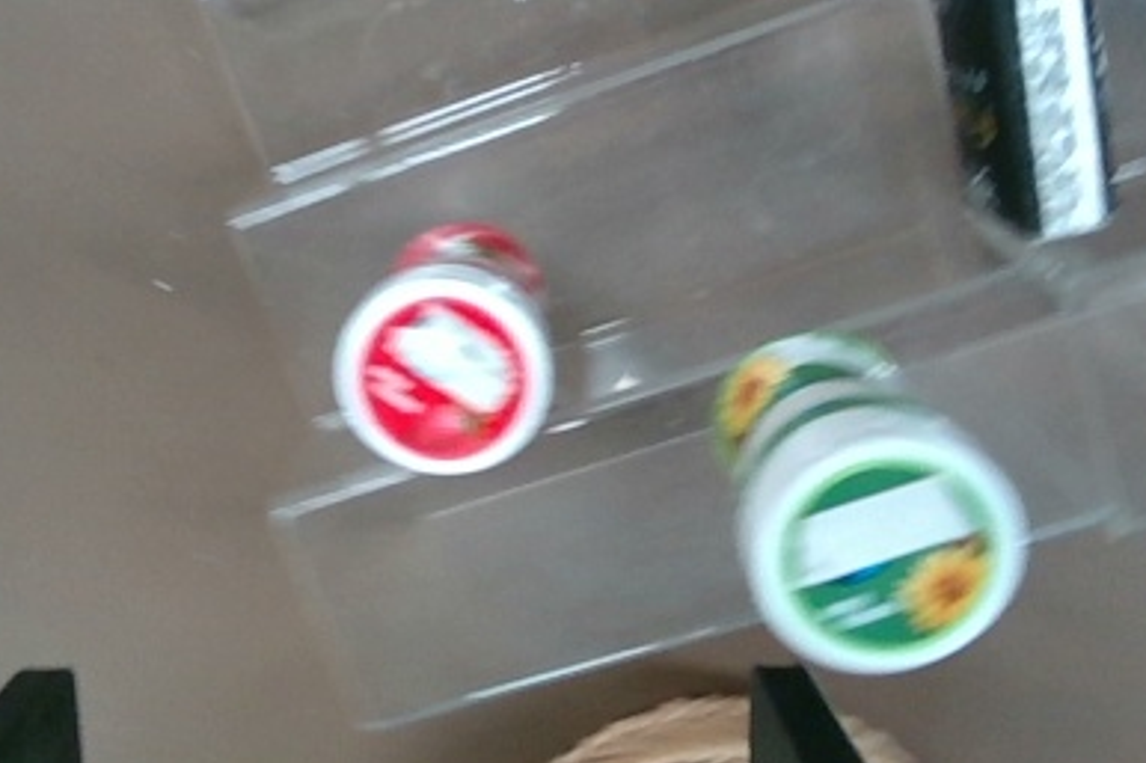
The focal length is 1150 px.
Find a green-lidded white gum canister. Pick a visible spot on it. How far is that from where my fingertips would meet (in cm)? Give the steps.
Where the fingertips would meet: pixel (419, 677), depth ≈ 15.5 cm
Green-lidded white gum canister: pixel (877, 521), depth ≈ 23.4 cm
Forward = object depth - fingertip depth = 23.4 - 15.5 = 7.9 cm
Right of the fingertips ≈ 8.9 cm
Down from the fingertips ≈ -0.5 cm
Total distance = √(forward² + right² + down²) = √(7.9² + 8.9² + (-0.5)²) = 11.9 cm
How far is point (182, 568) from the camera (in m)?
0.507
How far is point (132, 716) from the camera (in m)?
0.527
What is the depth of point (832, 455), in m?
0.236
